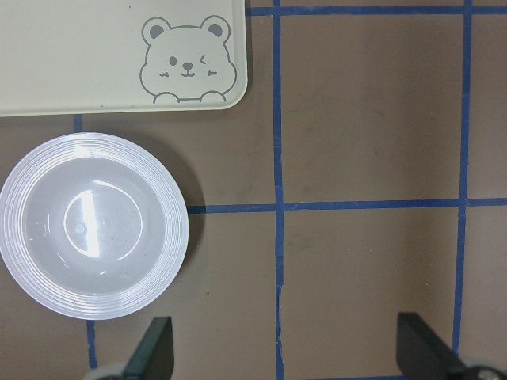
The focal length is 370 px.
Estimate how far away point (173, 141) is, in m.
0.450
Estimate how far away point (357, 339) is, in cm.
48.6
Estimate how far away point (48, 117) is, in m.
0.441
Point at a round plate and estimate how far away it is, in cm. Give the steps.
Position in the image: (93, 222)
Opposite edges: (94, 133), (94, 319)
Size in pixels = 319 - 133 = 186 px
Real size ≈ 22.3 cm
Depth = focal length * real size / size in pixels = 370 * 22.3 / 186 = 44.4 cm
